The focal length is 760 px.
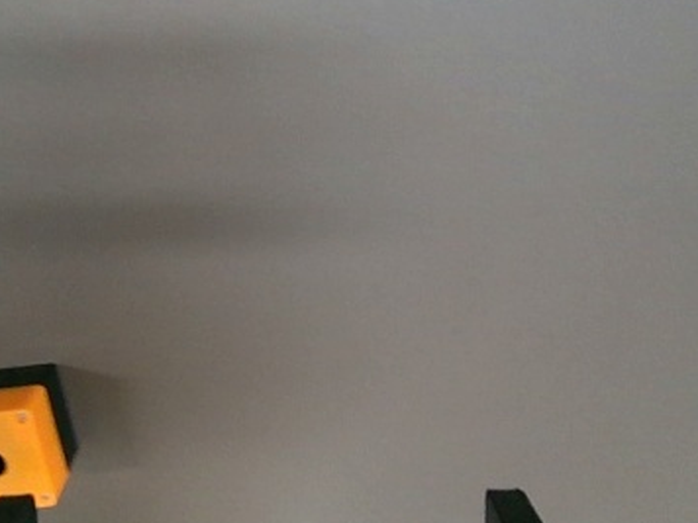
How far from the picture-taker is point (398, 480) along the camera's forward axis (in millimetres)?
600

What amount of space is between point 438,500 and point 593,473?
12.3cm

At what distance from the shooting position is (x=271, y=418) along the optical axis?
22.55 inches

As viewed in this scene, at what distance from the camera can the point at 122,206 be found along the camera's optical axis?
1.657 ft

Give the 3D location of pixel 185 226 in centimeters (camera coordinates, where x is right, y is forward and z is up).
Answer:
(-11.2, 51.3, 2.4)

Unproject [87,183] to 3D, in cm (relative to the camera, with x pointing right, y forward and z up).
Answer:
(-17.5, 49.7, 5.3)

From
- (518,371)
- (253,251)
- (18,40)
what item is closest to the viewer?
(18,40)

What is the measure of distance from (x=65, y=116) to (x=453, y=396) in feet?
1.114

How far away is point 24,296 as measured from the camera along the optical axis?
52.4cm

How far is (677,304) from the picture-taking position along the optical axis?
1.832 feet

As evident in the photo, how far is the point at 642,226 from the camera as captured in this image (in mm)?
534

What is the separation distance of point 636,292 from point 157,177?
0.346m

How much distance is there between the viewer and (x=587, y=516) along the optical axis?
62.4 cm

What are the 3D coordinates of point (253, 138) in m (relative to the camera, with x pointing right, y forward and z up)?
(-0.063, 0.494, 0.081)

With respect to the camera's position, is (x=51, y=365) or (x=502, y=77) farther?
(x=51, y=365)

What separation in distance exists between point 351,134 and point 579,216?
16.8 cm

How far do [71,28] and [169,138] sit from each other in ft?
0.298

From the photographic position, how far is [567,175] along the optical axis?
51.7cm

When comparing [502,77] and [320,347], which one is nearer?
[502,77]

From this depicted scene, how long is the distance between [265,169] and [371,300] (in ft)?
0.396

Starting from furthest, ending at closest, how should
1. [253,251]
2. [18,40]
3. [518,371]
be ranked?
1. [518,371]
2. [253,251]
3. [18,40]

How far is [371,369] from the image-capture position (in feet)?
1.845

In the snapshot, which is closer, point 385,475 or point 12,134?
point 12,134
